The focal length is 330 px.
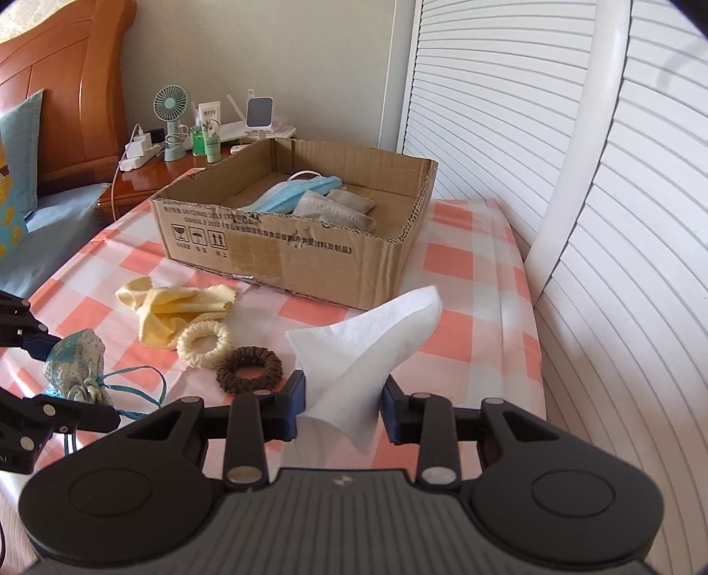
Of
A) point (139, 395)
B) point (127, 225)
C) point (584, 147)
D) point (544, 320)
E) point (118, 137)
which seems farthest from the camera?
point (118, 137)

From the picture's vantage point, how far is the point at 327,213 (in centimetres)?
32.8

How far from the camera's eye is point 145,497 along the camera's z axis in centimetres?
4.3

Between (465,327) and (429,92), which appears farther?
(429,92)

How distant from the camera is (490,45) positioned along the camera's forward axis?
16.29 inches

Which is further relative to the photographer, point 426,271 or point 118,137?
point 118,137

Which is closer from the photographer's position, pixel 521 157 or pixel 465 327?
pixel 465 327

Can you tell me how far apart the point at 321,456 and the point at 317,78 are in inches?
41.13

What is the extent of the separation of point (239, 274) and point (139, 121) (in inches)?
37.86

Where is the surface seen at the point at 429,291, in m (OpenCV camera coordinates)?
(0.044, -0.006, 0.165)

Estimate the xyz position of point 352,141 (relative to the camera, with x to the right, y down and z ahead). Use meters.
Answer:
(0.033, -0.537, 1.005)

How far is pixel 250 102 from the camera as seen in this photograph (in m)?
0.684

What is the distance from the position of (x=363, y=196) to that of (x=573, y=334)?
323 millimetres

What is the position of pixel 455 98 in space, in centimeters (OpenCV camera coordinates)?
(24.7, -44.6, 59.1)

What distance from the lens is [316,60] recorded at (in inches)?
31.52

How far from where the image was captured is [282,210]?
1.173 ft

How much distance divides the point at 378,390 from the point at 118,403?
0.205 meters

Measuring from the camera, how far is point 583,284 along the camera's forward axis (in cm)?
28.3

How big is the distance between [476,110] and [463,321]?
18.72 inches

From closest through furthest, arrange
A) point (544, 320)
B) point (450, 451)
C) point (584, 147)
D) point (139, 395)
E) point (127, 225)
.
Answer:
point (450, 451) < point (139, 395) < point (584, 147) < point (544, 320) < point (127, 225)

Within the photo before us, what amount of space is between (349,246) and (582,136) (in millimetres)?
283

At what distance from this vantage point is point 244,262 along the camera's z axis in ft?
0.958

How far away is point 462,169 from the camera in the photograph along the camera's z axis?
23.97 inches
